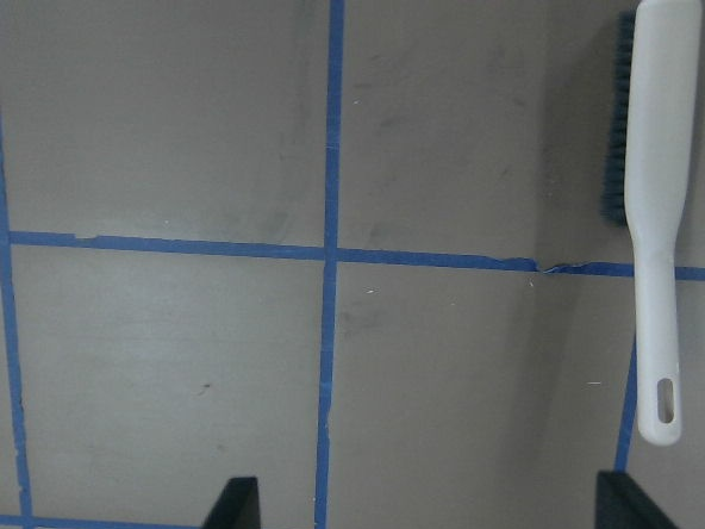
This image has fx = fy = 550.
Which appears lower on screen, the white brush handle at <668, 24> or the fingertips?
the fingertips

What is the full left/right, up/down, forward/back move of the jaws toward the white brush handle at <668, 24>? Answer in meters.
0.157 m to the right; 0.198 m up; 0.183 m forward

